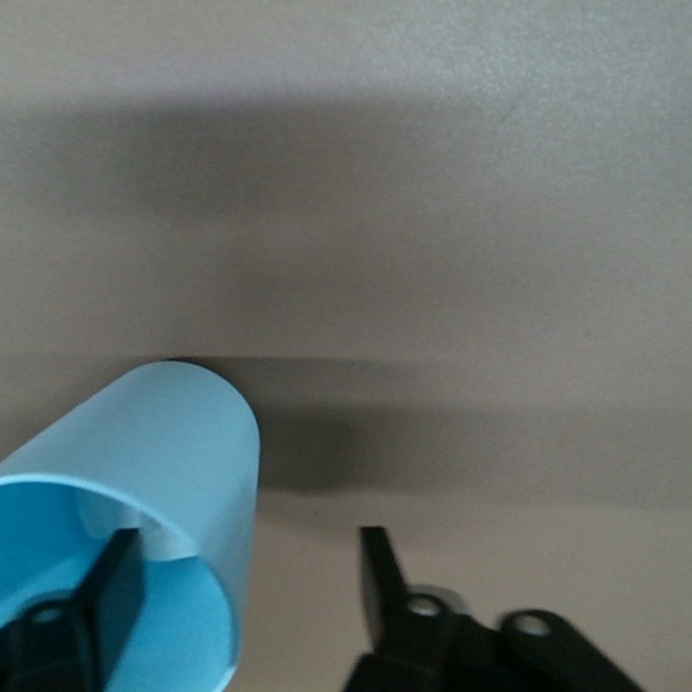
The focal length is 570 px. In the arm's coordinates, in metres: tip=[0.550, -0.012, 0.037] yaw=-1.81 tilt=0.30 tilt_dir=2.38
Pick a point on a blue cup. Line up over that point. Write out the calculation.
Blue cup: at (157, 457)
Going straight down, the gripper lands at: (251, 549)
Error right in the picture ~ -0.017 m
Error up in the picture ~ 0.041 m
Picture right, in the arm's axes = (cos(yaw), sin(yaw)) = (cos(-1.81), sin(-1.81)) = (-0.237, -0.972)
Picture up, in the arm's axes = (-sin(yaw), cos(yaw)) = (0.972, -0.237)
Move = error right * picture right + error up * picture up = -0.017 * (-0.237, -0.972) + 0.041 * (0.972, -0.237) = (0.044, 0.007) m
Goal = tip + move = (0.550, -0.012) + (0.044, 0.007) = (0.594, -0.005) m
Length of the move = sqrt(0.044**2 + 0.007**2) = 0.045 m
Lined up already (within 0.02 m)? 0.045 >= 0.02, so no
